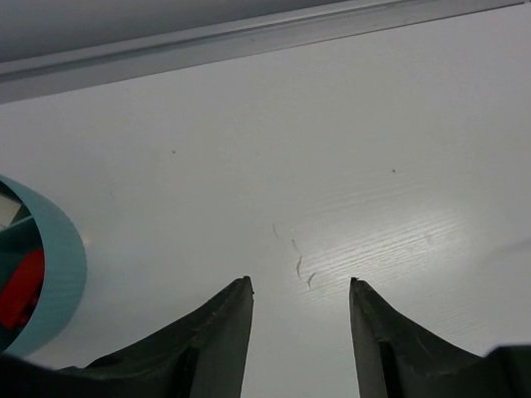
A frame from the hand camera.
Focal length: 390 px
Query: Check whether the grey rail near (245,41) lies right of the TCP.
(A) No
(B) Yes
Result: A
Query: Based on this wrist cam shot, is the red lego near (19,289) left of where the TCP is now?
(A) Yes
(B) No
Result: A
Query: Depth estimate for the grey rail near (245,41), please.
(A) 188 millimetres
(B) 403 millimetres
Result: B
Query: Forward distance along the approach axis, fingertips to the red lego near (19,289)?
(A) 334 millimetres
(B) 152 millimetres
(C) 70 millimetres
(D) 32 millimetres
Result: C
